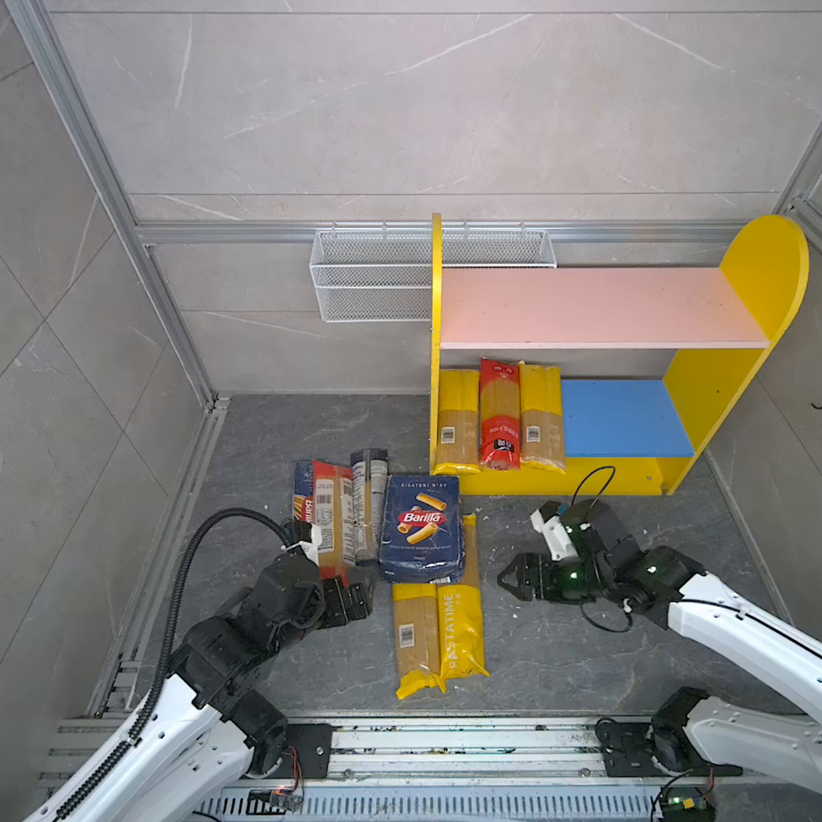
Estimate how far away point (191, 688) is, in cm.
48.8
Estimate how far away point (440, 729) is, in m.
0.781
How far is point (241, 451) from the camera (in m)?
1.125
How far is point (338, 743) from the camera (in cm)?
76.5
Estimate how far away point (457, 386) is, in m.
1.015
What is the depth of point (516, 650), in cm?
84.7
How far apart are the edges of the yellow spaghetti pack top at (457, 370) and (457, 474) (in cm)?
24.8
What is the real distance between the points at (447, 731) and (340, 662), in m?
0.203
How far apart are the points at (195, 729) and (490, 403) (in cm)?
70.2
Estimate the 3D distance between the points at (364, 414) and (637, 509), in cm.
63.6
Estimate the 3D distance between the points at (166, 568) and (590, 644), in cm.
79.8
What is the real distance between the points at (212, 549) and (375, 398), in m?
0.499
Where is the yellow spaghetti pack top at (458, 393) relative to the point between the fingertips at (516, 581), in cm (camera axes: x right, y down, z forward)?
-7.8, -31.9, 19.9
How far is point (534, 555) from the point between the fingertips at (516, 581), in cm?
10.6
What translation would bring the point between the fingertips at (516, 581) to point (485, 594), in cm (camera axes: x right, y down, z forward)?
-3.6, 5.5, 11.1
